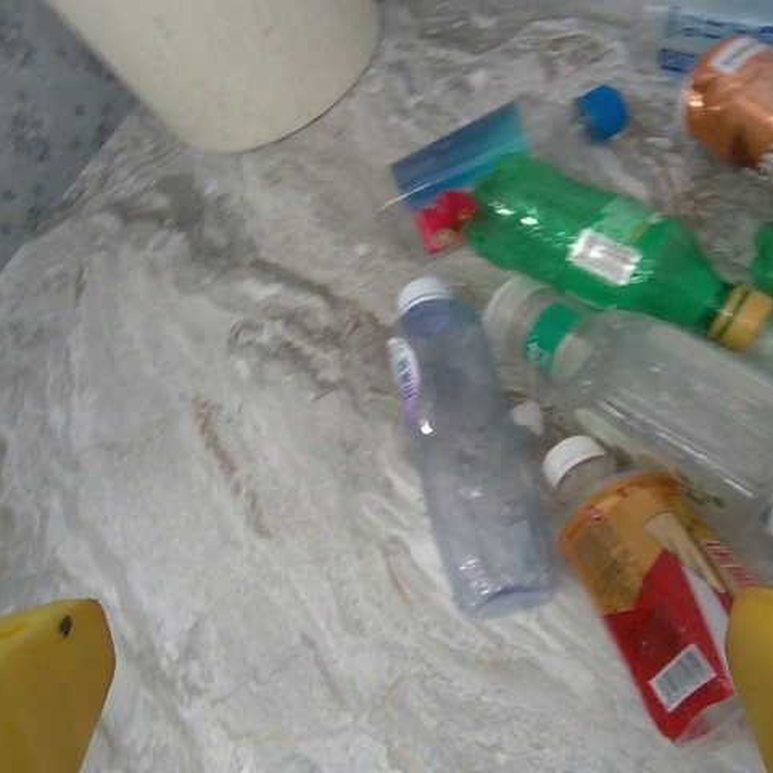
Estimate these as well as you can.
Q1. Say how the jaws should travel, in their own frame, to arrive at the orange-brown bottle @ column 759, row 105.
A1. right 17.7 centimeters, up 6.7 centimeters and forward 27.9 centimeters

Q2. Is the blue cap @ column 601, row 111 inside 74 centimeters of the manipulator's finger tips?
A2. yes

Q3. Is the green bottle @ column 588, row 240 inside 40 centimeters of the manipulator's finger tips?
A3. yes

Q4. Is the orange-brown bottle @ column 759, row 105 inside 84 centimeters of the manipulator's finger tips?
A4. yes

